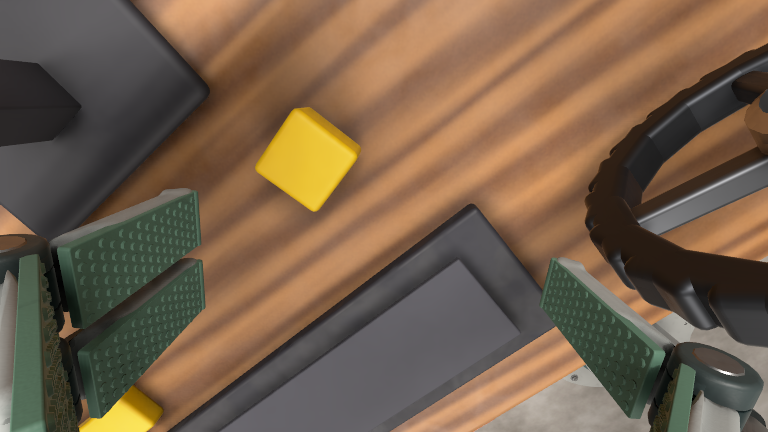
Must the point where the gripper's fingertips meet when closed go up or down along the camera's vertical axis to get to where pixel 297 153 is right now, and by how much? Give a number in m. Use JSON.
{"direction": "up", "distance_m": 0.072}

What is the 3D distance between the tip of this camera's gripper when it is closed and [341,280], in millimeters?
197

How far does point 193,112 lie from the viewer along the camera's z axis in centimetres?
31.5

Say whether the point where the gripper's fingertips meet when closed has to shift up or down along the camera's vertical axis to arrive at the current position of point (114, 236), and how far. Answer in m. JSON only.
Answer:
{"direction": "up", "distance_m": 0.018}

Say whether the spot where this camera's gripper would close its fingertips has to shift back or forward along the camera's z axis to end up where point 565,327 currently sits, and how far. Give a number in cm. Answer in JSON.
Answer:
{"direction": "back", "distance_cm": 1.9}

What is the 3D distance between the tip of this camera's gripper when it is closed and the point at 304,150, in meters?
0.136

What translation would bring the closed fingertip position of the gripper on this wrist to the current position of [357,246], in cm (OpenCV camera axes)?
(-2.1, 0.5, 17.8)

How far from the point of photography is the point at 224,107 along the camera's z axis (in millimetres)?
313

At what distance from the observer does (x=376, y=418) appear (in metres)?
0.374

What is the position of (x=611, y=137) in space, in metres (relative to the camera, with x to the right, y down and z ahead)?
(0.199, -0.069, 0.318)

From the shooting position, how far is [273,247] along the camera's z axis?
35.3cm

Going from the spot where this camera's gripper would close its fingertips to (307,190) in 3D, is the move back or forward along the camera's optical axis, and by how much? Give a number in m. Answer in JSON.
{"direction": "forward", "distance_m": 0.110}

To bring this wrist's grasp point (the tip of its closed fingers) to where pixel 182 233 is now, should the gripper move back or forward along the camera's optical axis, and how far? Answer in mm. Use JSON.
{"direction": "back", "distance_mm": 21}

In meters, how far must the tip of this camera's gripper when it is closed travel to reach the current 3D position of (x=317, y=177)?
0.128

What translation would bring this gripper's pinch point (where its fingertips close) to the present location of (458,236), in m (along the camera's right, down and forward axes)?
(0.071, -0.006, 0.150)

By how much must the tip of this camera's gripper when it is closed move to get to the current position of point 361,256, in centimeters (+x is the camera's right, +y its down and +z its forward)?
(-1.8, 1.5, 18.1)

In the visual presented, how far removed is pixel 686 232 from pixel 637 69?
163 mm

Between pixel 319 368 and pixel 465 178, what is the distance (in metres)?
0.230

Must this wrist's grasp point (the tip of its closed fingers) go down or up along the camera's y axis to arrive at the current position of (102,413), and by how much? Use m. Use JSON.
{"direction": "down", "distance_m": 0.039}

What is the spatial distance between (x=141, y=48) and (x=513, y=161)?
318 mm
